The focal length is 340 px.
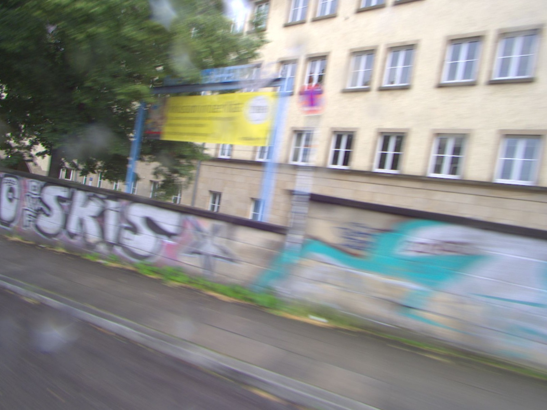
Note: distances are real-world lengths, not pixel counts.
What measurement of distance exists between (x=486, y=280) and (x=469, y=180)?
36.4ft

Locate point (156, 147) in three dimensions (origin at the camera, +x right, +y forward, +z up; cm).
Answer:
(-324, 918, 152)

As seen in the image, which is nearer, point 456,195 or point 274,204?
point 456,195

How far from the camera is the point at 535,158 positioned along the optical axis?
15.6 m

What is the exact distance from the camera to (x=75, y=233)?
6942mm

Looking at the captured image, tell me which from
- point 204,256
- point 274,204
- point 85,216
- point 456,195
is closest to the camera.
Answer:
point 204,256

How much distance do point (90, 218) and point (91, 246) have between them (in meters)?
0.56

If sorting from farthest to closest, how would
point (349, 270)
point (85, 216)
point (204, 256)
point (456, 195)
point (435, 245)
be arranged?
point (456, 195), point (85, 216), point (204, 256), point (349, 270), point (435, 245)

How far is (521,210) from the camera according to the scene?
12725 millimetres

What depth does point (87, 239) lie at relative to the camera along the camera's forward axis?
676 cm

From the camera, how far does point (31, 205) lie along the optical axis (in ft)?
25.0

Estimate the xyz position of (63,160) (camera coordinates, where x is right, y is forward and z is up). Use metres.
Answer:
(-5.20, 8.12, 1.06)

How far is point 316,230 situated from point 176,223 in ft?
8.40

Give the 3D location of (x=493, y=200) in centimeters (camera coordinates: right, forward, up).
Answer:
(834, 1322, 17)

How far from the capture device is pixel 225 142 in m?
6.93

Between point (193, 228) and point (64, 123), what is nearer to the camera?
point (193, 228)

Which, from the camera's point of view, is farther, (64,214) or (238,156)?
(238,156)

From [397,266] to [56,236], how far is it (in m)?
6.92

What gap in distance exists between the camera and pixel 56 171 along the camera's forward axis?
9547 mm

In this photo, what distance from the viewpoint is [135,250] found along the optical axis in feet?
20.5

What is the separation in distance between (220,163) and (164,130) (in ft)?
43.2

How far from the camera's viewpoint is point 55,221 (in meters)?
7.24

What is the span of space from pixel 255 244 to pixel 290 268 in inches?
28.1
